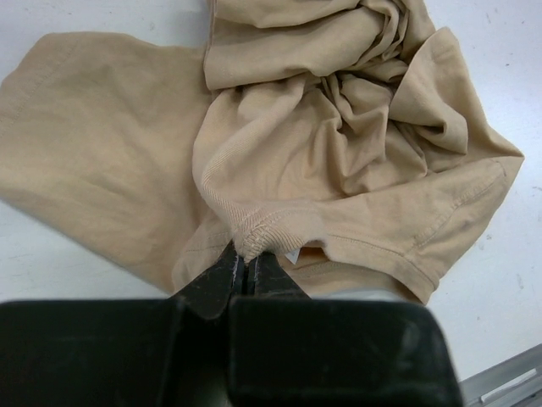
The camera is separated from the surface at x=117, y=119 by 247 millimeters.
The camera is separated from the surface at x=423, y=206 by 264 millimeters.
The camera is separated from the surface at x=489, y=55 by 406 millimeters.
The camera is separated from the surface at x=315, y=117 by 287 millimeters.
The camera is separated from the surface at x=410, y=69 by 251 millimeters.
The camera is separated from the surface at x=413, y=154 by 278 millimeters.
